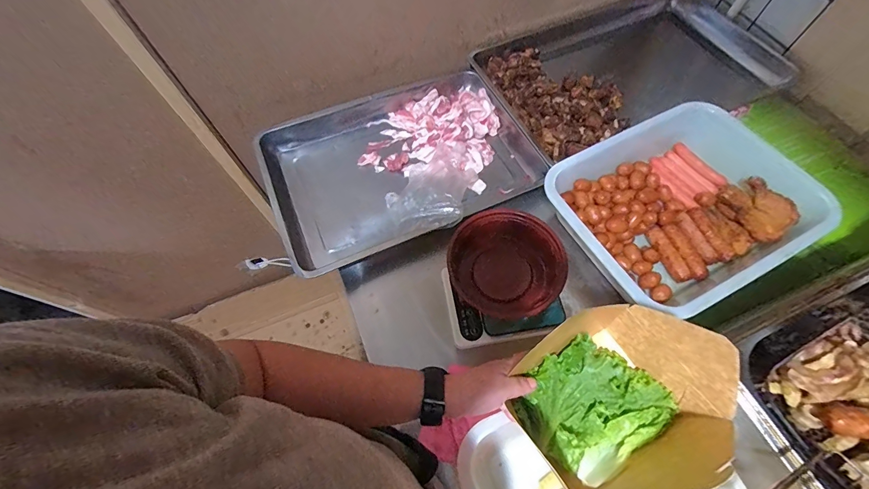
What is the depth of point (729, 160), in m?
0.570
